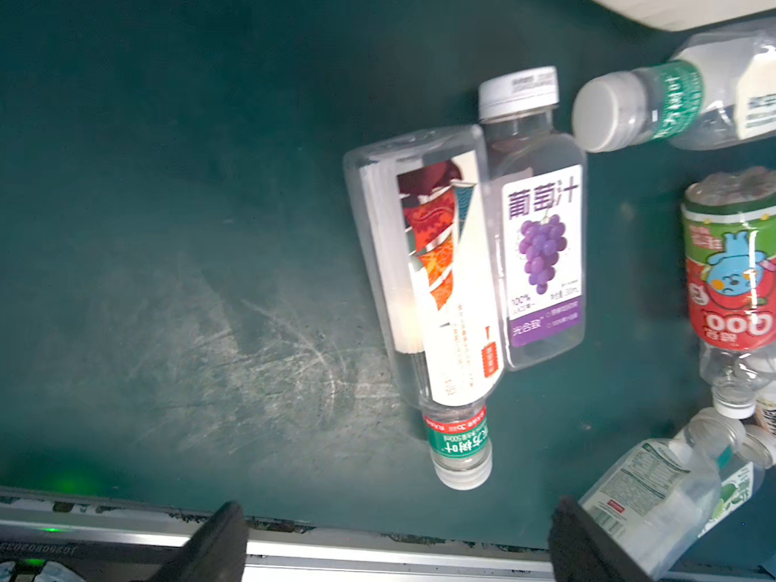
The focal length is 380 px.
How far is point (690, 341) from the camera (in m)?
0.358
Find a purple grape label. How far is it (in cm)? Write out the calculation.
Location: (541, 201)
Edges: (542, 175), (544, 337)
Size in the image = sqrt((544 - 542)**2 + (337 - 175)**2) = 162 px
True size ~ 9.2 cm
Depth = focal length * true size / size in the image = 380 * 9.2 / 162 = 21.6 cm
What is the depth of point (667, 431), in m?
0.388
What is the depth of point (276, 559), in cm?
27.0
